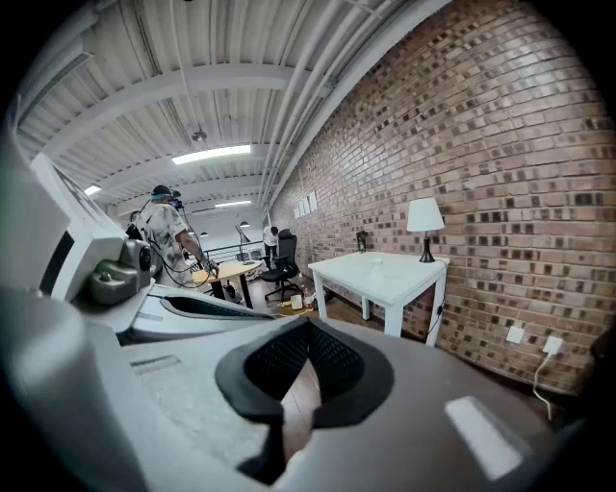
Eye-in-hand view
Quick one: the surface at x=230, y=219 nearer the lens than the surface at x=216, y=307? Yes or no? no
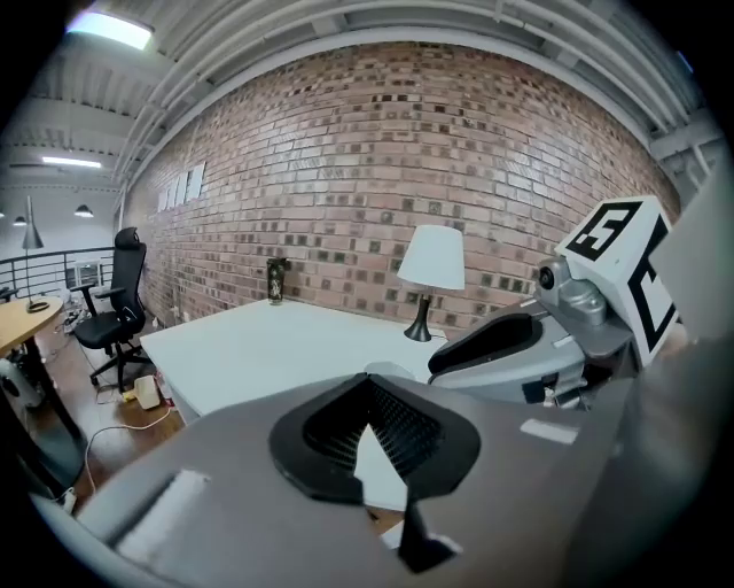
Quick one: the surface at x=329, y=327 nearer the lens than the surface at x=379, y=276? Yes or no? yes
